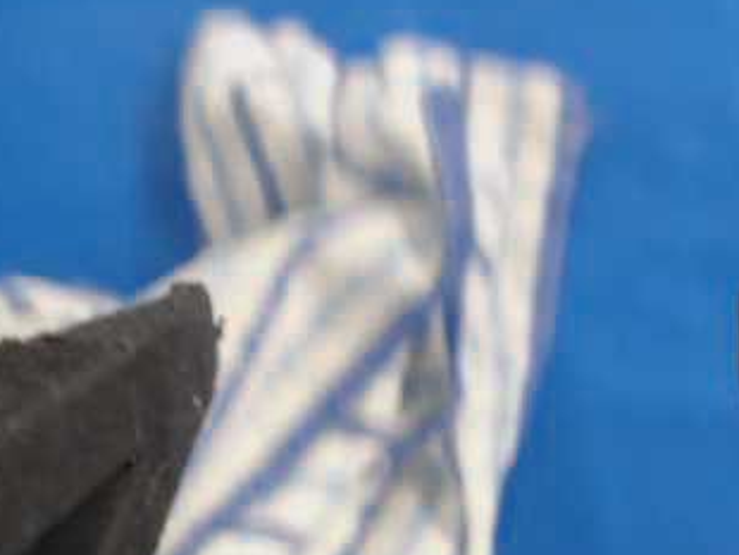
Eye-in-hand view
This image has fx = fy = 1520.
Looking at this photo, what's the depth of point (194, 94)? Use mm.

Approximately 417 mm

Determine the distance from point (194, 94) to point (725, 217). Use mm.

Approximately 147 mm

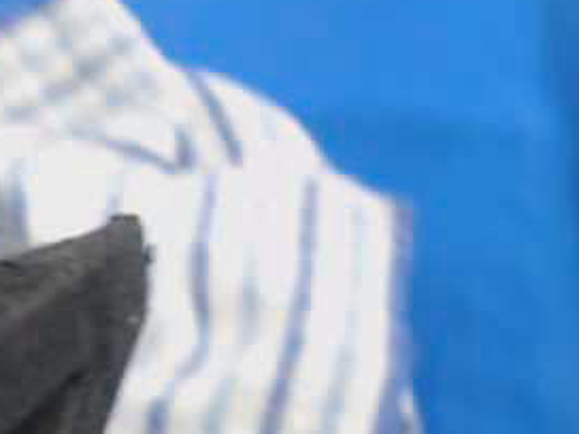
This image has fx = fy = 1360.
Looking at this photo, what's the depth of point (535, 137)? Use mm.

Approximately 450 mm

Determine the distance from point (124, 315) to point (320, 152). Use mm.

Approximately 291 mm

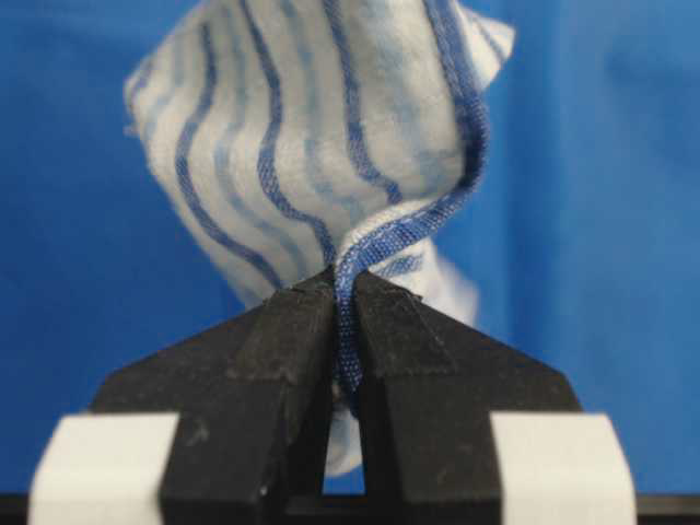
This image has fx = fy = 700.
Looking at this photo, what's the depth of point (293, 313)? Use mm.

Approximately 122 mm

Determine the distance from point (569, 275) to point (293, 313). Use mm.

Approximately 272 mm

